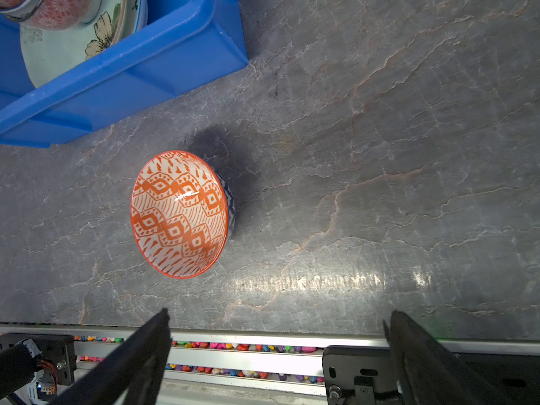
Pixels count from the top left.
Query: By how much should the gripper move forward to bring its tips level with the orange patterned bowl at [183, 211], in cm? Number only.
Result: 17.4
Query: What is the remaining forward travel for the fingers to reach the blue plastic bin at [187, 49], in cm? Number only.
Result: 17.3
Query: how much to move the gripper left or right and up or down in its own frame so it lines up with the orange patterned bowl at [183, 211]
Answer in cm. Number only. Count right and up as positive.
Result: (-11.3, -5.1)
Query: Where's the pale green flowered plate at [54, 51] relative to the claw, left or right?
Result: left
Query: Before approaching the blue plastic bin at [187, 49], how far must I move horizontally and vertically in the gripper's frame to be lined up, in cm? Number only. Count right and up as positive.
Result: (-7.9, 10.5)
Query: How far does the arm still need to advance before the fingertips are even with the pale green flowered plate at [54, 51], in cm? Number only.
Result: 29.0
